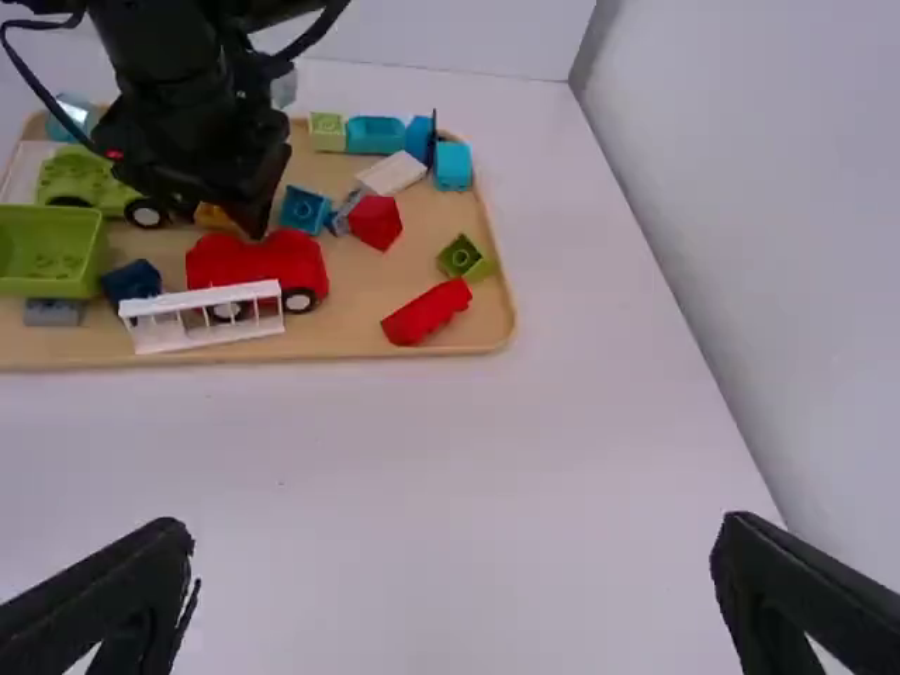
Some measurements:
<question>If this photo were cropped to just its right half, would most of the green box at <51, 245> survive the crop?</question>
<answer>no</answer>
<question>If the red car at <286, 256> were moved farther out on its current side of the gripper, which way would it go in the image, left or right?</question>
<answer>left</answer>
